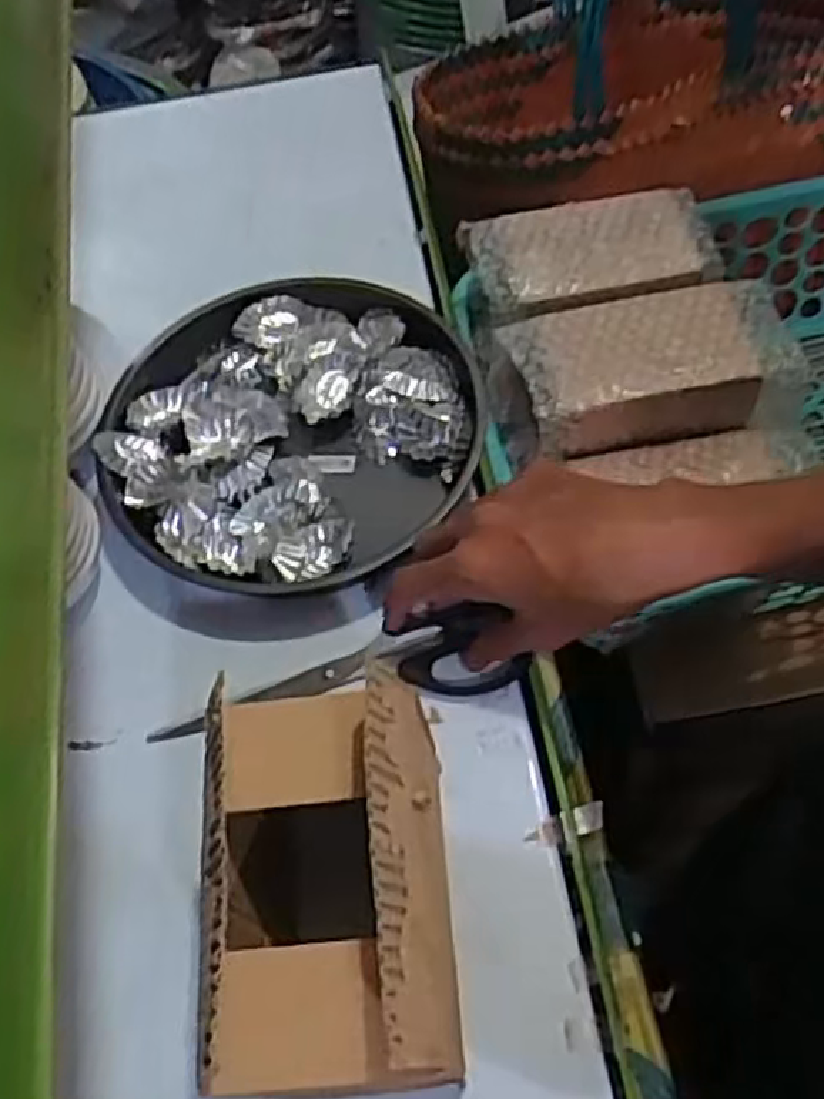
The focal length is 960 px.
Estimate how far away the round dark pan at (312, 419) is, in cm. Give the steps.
Edge pixels: (96, 436), (482, 436)
Actual span ≈ 22.4 cm
Span in pixels = 482 − 96 = 386 px
Depth = focal length × actual span ÷ span in pixels = 960 × 22.4 ÷ 386 = 55.7 cm
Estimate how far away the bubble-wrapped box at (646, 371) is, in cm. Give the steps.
Edge pixels: (488, 397), (799, 349)
Actual span ≈ 20.5 cm
Span in pixels = √((799 − 488)² + (397 − 349)²) = 315 px
Depth = focal length × actual span ÷ span in pixels = 960 × 20.5 ÷ 315 = 62.5 cm
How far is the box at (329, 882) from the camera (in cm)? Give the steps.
Edge pixels: (307, 696), (335, 1095)
Actual span ≈ 15.5 cm
Span in pixels = √((335 − 307)² + (1095 − 696)²) = 400 px
Depth = focal length × actual span ÷ span in pixels = 960 × 15.5 ÷ 400 = 37.2 cm
